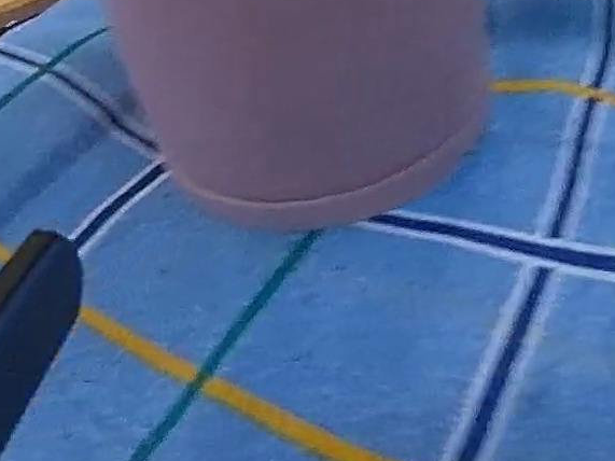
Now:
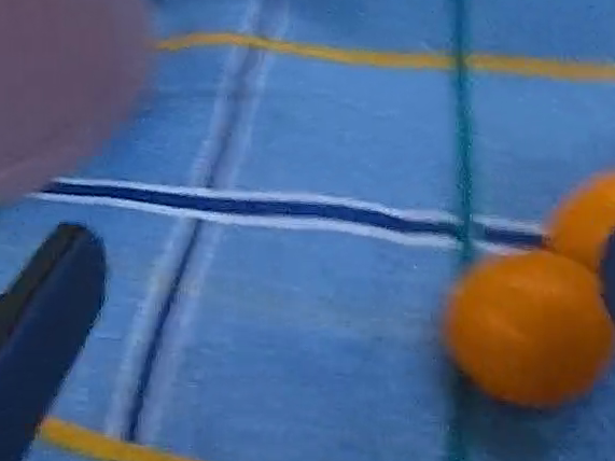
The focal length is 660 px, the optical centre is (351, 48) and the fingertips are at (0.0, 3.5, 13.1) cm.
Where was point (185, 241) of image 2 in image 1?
[527, 289]
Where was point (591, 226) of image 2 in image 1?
out of view
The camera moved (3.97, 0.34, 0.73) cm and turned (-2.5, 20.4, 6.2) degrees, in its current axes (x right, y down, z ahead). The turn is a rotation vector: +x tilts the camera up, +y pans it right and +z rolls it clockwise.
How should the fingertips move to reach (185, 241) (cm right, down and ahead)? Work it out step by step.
In image 1: (527, 289)
Lens distortion: too large to triangulate
Depth ≈ 18.0 cm
Right of the camera ≈ -4.8 cm
Down from the camera ≈ 5.5 cm
From the fingertips = (right, down, depth) - fingertips = (-4.8, 5.5, 18.0) - (0.0, 3.5, 13.1) = (-4.8, 2.0, 4.9) cm
Is that point where the fingertips would close? no
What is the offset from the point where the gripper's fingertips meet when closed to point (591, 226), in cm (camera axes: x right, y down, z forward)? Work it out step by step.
In image 1: out of view, so can't triangulate
Depth ≈ 15.1 cm
Right of the camera ≈ 5.9 cm
Down from the camera ≈ 4.4 cm
From the fingertips = (right, down, depth) - fingertips = (5.9, 4.4, 15.1) - (0.0, 3.5, 13.1) = (5.9, 0.9, 2.0) cm
Is that point where the fingertips would close? no
